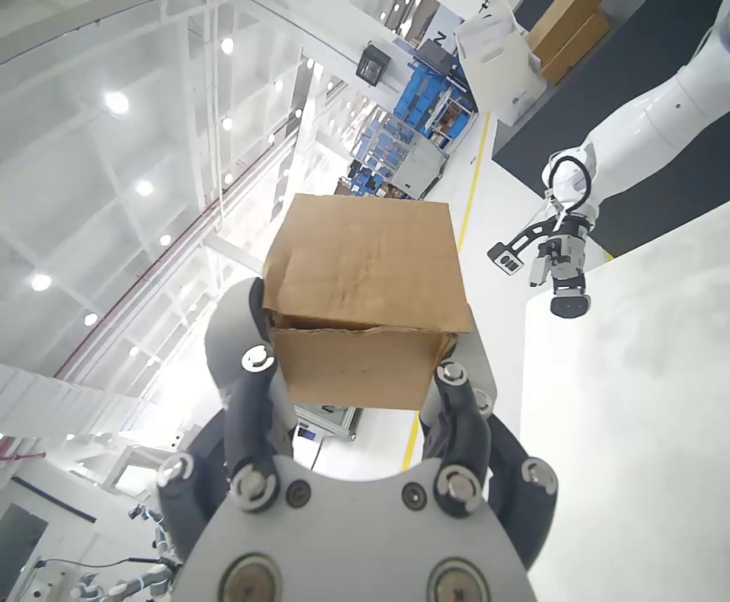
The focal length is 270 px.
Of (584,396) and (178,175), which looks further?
(178,175)

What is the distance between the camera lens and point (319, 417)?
3.064 meters

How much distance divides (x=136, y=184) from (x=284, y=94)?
469.8 cm

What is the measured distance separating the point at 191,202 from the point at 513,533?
8.728 meters

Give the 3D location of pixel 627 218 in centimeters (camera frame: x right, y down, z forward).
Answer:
(108.4, -34.8, 101.6)

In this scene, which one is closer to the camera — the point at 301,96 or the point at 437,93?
the point at 437,93

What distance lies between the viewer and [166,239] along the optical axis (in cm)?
696.3

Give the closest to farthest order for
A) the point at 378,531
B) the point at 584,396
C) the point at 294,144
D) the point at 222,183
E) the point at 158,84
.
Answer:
the point at 378,531, the point at 584,396, the point at 158,84, the point at 222,183, the point at 294,144

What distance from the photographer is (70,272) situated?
520.4cm

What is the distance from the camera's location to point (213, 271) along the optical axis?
316.63 inches

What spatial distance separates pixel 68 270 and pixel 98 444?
4309mm

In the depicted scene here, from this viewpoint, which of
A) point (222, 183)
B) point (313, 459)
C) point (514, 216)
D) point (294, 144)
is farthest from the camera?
point (294, 144)

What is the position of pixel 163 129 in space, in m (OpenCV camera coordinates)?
(-4.116, -3.753, 5.541)

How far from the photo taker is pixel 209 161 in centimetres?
678.7

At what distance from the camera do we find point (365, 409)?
3234mm

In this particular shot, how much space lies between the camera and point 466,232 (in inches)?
126.14

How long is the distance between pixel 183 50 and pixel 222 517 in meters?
7.766

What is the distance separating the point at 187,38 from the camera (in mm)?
4886

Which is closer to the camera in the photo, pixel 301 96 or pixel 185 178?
pixel 185 178

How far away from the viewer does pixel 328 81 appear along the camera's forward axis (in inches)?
279.34

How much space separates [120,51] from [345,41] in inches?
175.38

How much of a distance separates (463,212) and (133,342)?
8.562 meters

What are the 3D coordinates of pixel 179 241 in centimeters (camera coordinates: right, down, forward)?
(-473.4, -170.8, 716.5)
